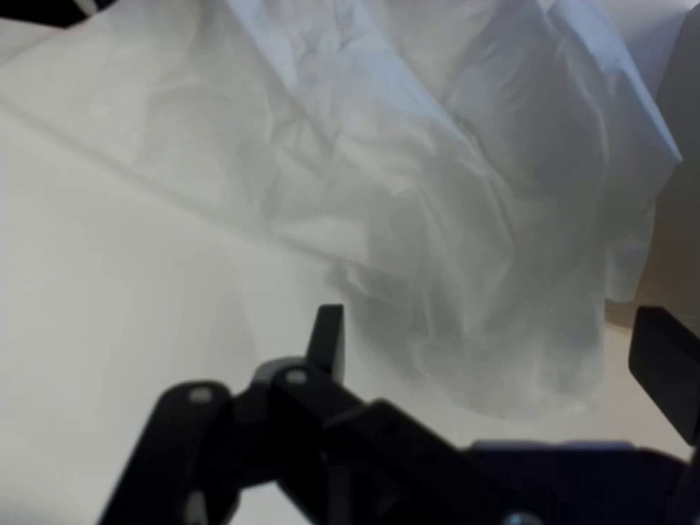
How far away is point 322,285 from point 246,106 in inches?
2.50

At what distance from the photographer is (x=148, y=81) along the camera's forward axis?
0.169 metres

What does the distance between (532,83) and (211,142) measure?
0.368 ft

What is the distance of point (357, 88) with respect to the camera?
0.179 m

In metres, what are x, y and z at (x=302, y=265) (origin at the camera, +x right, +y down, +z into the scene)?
(-0.016, 0.001, 0.185)

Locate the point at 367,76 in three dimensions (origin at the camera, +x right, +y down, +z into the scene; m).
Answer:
(0.006, -0.062, 0.179)

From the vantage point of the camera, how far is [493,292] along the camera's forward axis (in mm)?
195

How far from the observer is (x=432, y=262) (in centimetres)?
19.2

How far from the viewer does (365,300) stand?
19.0cm

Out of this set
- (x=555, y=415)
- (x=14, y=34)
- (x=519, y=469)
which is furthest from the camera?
(x=555, y=415)

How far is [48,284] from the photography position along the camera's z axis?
0.171m

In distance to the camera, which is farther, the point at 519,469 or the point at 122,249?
the point at 122,249

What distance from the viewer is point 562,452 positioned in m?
0.085

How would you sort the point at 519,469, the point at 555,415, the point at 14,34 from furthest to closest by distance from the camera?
the point at 555,415 > the point at 14,34 > the point at 519,469

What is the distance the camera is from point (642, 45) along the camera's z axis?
21.8 centimetres

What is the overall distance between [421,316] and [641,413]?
0.107m

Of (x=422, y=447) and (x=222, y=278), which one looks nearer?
(x=422, y=447)

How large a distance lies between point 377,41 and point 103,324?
0.129 meters

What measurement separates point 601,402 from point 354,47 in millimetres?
166

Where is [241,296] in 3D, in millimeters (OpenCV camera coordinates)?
(-36, 11, 182)

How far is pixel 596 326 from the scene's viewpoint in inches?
7.67

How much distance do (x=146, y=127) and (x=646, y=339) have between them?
159mm
